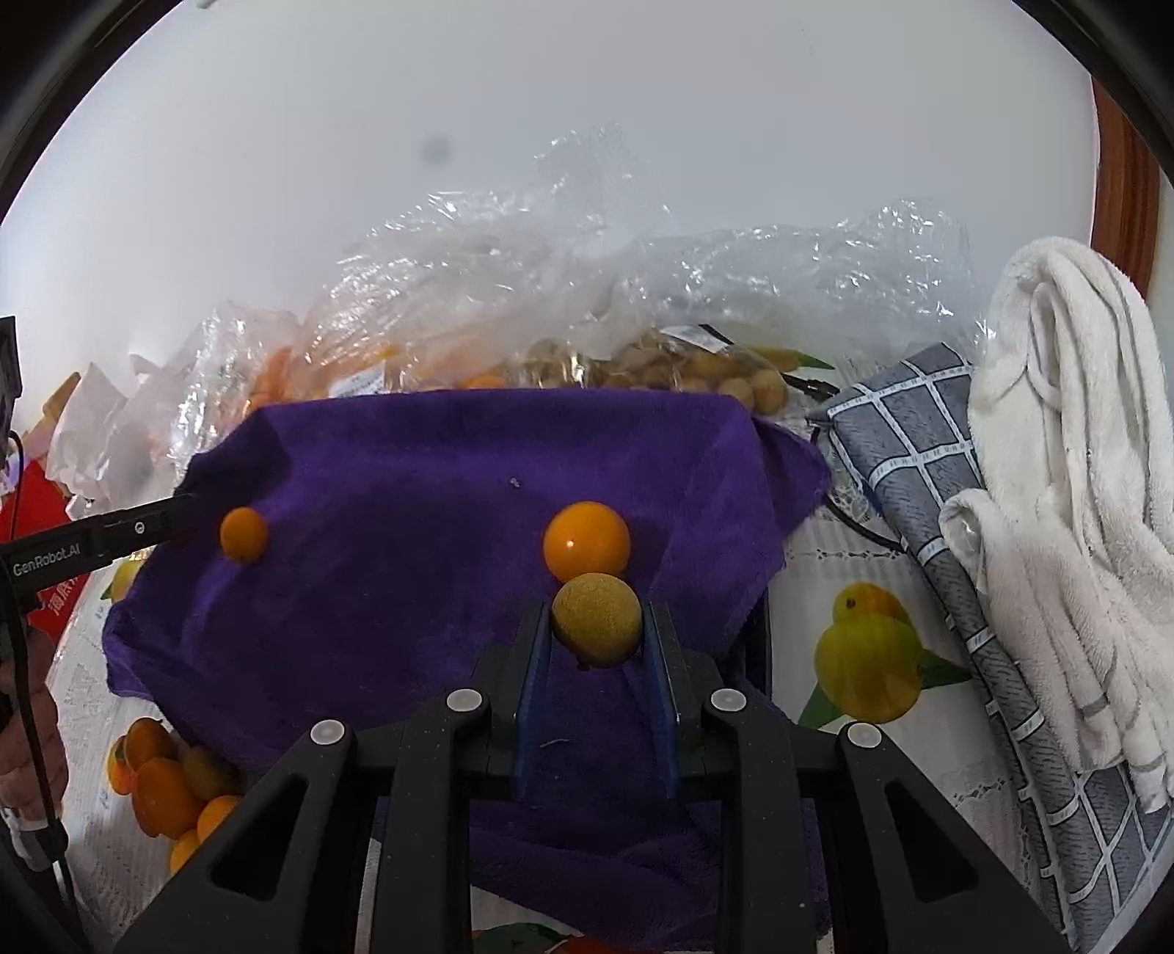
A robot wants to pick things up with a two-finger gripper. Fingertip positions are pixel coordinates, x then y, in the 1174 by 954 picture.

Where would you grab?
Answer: [[222, 576], [281, 514]]

